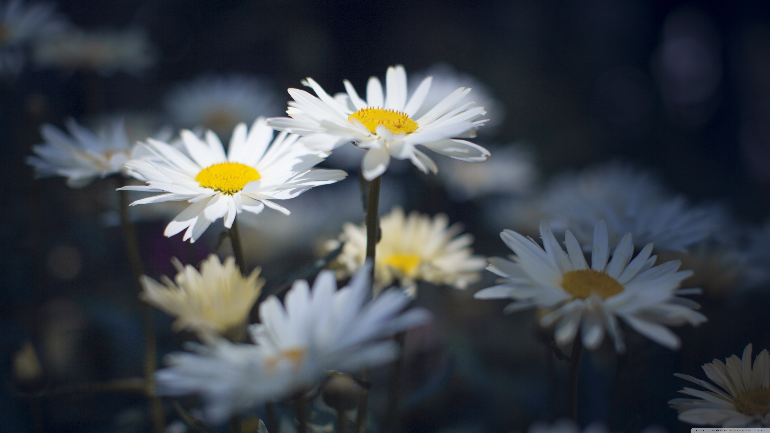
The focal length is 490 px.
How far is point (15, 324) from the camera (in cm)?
24.6
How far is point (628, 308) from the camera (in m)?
0.120
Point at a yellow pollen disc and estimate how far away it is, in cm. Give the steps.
Pixel: (385, 120)
Edge pixels: (347, 116), (418, 125)
Apparent size = sqrt((418 - 347)^2 + (125 - 116)^2) = 72 px
Real size ≈ 2.2 cm
Distance = focal length * real size / apparent size = 490 * 2.2 / 72 = 15.0 cm
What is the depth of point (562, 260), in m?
0.142
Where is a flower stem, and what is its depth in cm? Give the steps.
Pixel: (396, 387)
Edge pixels: (390, 431), (402, 332)
Apparent size = sqrt((402 - 390)^2 + (431 - 332)^2) = 100 px
Real size ≈ 3.6 cm
Distance = focal length * real size / apparent size = 490 * 3.6 / 100 = 17.6 cm
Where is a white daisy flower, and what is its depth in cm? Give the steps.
Pixel: (296, 345)
Edge pixels: (162, 394), (407, 301)
Apparent size = sqrt((407 - 162)^2 + (394 - 301)^2) = 262 px
Real size ≈ 5.8 cm
Distance = focal length * real size / apparent size = 490 * 5.8 / 262 = 10.8 cm
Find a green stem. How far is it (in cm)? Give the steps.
Pixel: (373, 218)
Edge pixels: (373, 280), (374, 179)
Apparent size = sqrt((374 - 373)^2 + (280 - 179)^2) = 101 px
Real size ≈ 2.9 cm
Distance = focal length * real size / apparent size = 490 * 2.9 / 101 = 14.1 cm
